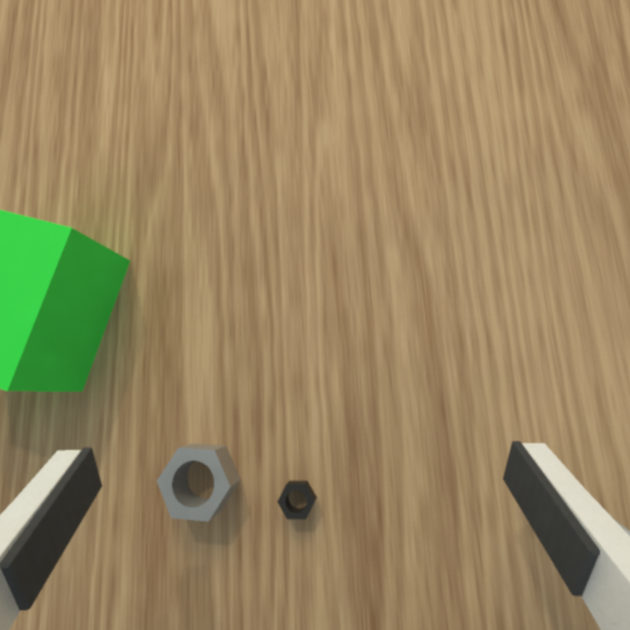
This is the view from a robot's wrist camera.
Which is at a greater distance from the camera, the block at <49, 302> or pixel <406, 152>? Reply in plain English.

In this photo, of the block at <49, 302> and pixel <406, 152>, the more distant one is pixel <406, 152>.

Does pixel <81, 48> appear deeper in the image than the nut at <292, 510>? Yes or no?

yes

what depth is pixel <270, 21> at
Give it in inches. Reply in plain English.

The picture puts pixel <270, 21> at a depth of 6.1 inches.

Distance of pixel <415, 524> from the lens in inches? Reply in plain English.

Along the camera's viewing axis, pixel <415, 524> is 4.5 inches out.

How much distance separates the camera from pixel <448, 162> in inches? Reply in plain English.

Looking through the camera, pixel <448, 162> is about 5.3 inches away.

